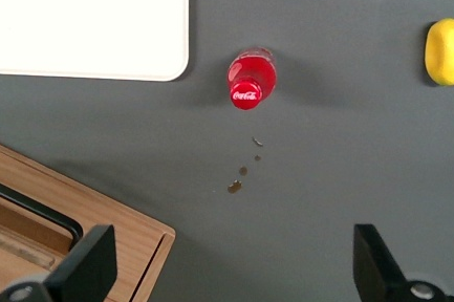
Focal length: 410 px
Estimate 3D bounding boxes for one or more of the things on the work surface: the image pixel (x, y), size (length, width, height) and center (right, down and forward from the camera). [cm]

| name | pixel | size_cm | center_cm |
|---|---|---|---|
| red Coca-Cola bottle | [252, 79] | [4.4, 4.1, 18.6] | [3.0, -9.0, 43.4] |

